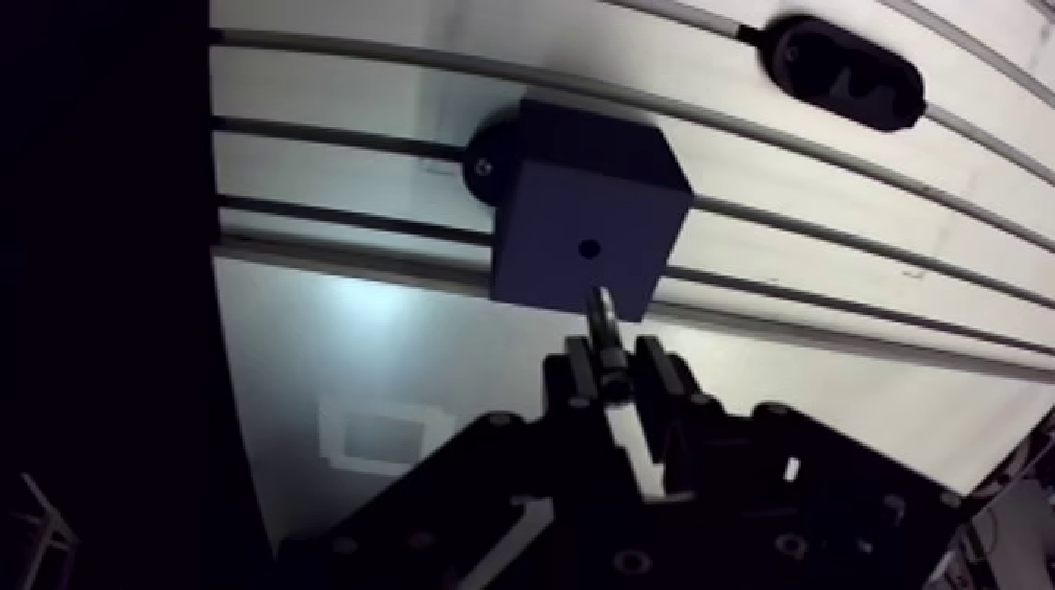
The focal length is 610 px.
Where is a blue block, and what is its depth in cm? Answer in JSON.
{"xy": [589, 204], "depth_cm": 24.7}
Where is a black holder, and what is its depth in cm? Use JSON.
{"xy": [840, 74], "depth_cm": 23.5}
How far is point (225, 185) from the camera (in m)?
0.316
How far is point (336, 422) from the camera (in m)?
0.430
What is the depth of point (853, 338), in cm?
39.2
